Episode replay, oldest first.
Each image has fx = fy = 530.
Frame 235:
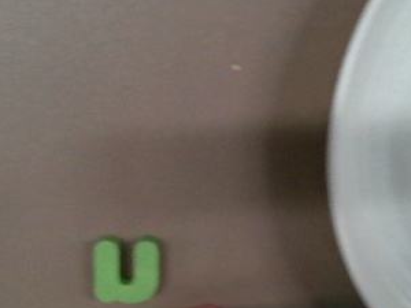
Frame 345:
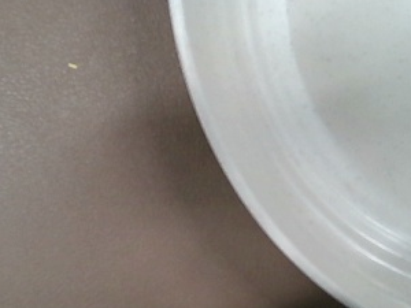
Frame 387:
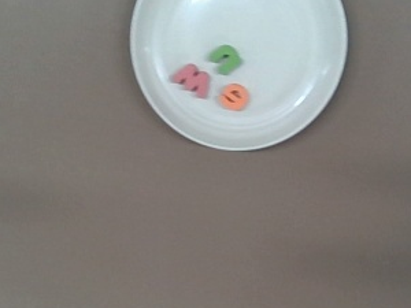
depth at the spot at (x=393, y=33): 50 cm
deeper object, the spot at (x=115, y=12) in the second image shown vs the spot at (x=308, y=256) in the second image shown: the spot at (x=115, y=12) in the second image shown
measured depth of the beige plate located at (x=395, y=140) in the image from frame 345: 14 cm
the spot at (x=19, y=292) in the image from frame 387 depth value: 61 cm
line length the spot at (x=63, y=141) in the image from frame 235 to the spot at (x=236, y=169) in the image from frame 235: 6 cm
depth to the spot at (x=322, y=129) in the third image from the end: 19 cm
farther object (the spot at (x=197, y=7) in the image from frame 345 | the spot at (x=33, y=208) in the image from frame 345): the spot at (x=33, y=208) in the image from frame 345
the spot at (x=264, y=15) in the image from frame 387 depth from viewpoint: 51 cm
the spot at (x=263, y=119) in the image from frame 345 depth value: 13 cm
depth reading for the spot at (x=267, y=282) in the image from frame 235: 20 cm
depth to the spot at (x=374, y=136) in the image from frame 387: 53 cm
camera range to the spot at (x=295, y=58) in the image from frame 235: 19 cm
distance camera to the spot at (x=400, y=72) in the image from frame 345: 14 cm
